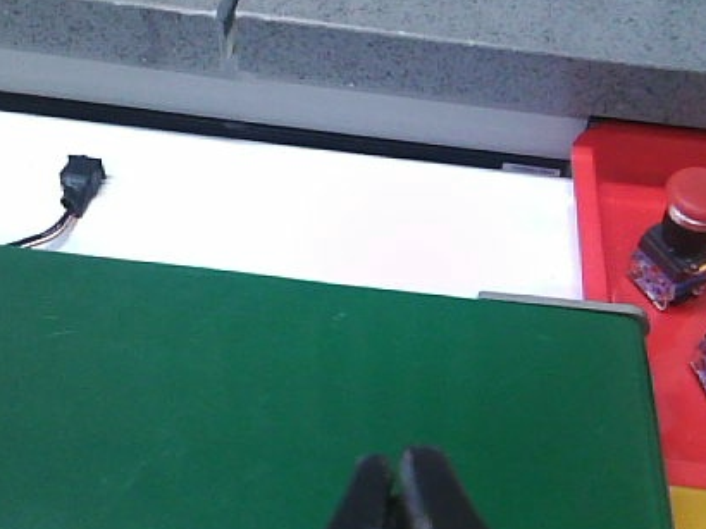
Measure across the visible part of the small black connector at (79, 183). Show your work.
True span ≈ 2.4 cm
Endpoints: (60, 172), (97, 193)
Span in the image = √((97 - 60)² + (193 - 172)²) = 43 px
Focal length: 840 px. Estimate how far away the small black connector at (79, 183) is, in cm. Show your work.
Depth = focal length × true span / span in the image = 840 × 2.4 / 43 = 46.9 cm
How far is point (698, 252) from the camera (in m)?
0.452
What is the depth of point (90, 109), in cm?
55.8
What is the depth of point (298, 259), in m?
0.487
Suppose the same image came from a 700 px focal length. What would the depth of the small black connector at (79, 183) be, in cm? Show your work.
Depth = focal length × true span / span in the image = 700 × 2.4 / 43 = 39.1 cm
